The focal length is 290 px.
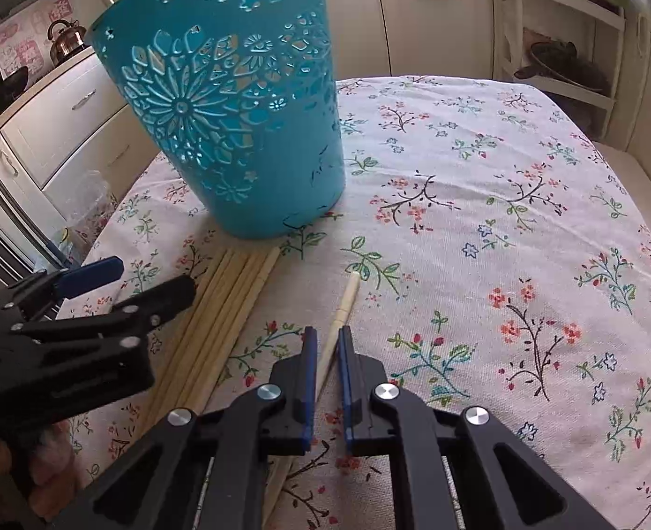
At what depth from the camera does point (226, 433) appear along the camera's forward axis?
0.200 ft

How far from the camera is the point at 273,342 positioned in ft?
0.447

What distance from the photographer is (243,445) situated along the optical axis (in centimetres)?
5.8

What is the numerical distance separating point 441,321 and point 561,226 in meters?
0.108

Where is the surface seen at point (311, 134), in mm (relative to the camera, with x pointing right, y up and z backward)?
(-7, 66, -135)

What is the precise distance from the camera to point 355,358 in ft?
0.331

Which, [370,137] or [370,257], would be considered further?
[370,137]

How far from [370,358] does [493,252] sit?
93 millimetres

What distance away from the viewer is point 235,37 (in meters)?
0.079

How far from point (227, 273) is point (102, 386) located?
0.103 metres

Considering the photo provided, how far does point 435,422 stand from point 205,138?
5.55 inches

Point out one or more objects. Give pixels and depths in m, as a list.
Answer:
- tall teal cut-out basket (235, 126): 0.111 m
- floral tablecloth (516, 196): 0.157 m

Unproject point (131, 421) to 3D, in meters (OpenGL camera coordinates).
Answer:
(-0.111, -0.089, -0.118)

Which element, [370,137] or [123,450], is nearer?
[123,450]

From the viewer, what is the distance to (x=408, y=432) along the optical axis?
0.203 feet

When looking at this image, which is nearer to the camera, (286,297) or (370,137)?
(286,297)

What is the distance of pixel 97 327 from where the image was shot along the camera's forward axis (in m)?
0.083

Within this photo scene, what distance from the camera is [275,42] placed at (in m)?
0.089
